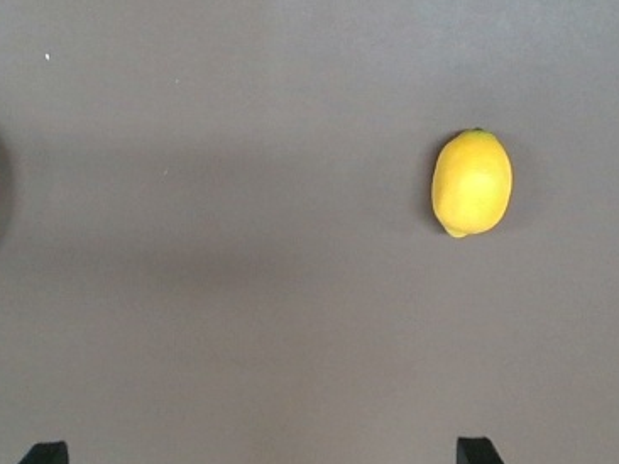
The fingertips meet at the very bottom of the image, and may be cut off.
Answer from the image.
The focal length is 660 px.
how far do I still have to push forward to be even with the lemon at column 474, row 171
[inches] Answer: 14.3
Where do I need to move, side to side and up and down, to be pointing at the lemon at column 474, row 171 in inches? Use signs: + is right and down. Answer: +5.8, -2.0
